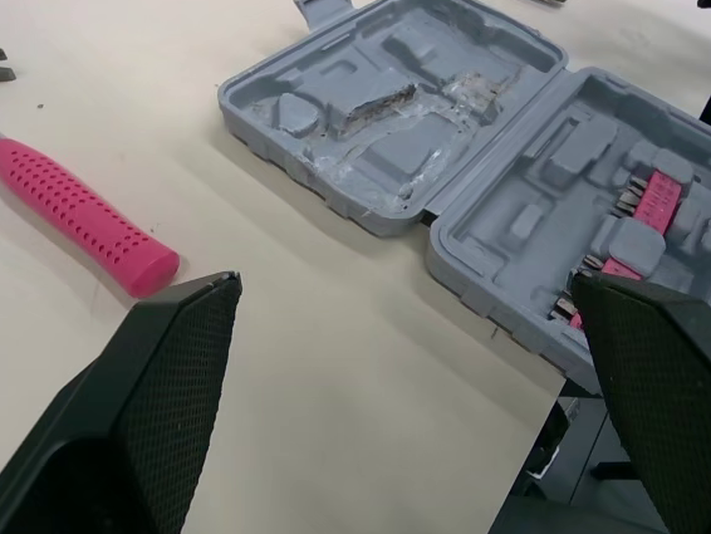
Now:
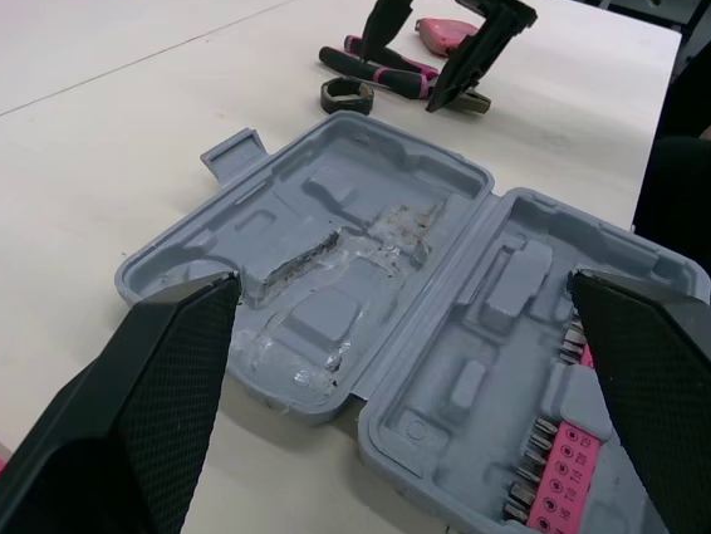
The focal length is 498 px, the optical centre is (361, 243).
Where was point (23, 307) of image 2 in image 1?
[133, 116]
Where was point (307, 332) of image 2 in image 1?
[383, 164]
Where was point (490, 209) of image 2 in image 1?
[562, 82]
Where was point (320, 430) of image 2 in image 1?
[390, 242]
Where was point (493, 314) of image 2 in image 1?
[554, 170]
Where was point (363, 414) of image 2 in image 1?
[435, 224]
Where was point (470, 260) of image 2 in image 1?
[538, 123]
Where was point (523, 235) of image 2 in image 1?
[588, 113]
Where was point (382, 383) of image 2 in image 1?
[452, 205]
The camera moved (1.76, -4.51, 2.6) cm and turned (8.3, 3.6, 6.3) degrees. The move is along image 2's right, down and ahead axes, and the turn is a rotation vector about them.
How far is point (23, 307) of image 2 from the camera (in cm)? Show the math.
In image 1: (133, 116)
Lens distortion: small
Corrected for the turn = (133, 116) rotated by (-8.3, -3.6, -6.3) degrees = (91, 215)
Parallax in y = 215 − 307 = -92 px
Pixels from centre = 215 − 243 = -28 px
Depth = (focal length × move down − pixels from centre × move ahead) ÷ parallax = (498 × (-4.51) − (-28) × 2.6) ÷ (-92) = (-2245.98 − (-72.8)) ÷ (-92) = -2173.18 ÷ (-92) = 23.6 cm
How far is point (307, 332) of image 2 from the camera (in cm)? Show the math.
In image 1: (383, 164)
Lens distortion: small
Corrected for the turn = (383, 164) rotated by (-8.3, -3.6, -6.3) degrees = (347, 236)
Parallax in y = 236 − 332 = -96 px
Pixels from centre = 236 − 243 = -7 px
Depth = (focal length × move down − pixels from centre × move ahead) ÷ parallax = (498 × (-4.51) − (-7) × 2.6) ÷ (-96) = (-2245.98 − (-18.2)) ÷ (-96) = -2227.78 ÷ (-96) = 23.2 cm
